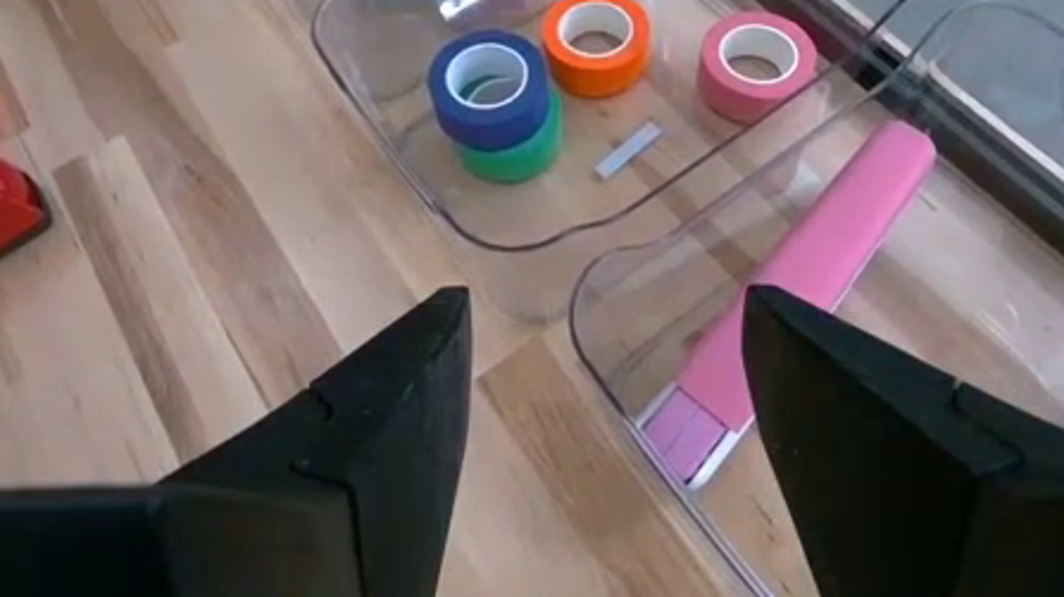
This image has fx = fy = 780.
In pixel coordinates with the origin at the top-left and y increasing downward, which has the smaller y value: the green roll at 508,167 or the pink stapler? the green roll
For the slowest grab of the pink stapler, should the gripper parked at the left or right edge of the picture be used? left
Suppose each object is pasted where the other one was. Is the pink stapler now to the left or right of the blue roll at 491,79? left
